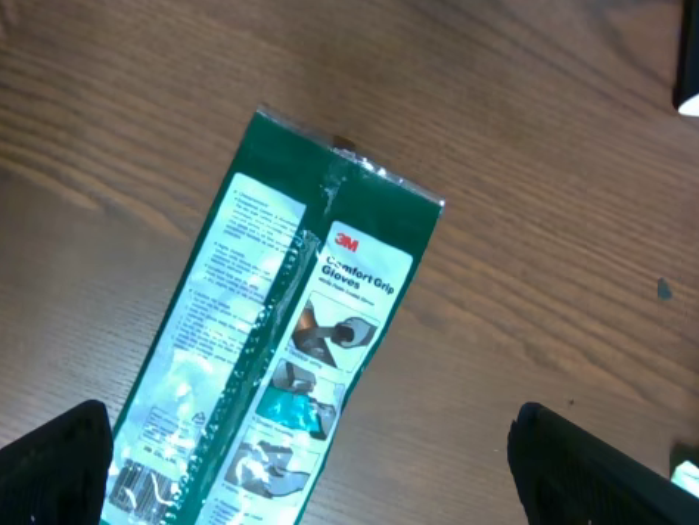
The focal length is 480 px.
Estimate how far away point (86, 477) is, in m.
0.09
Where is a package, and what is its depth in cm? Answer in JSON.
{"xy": [311, 244], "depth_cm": 30.6}
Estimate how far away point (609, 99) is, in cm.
33.1
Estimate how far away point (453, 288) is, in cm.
32.9
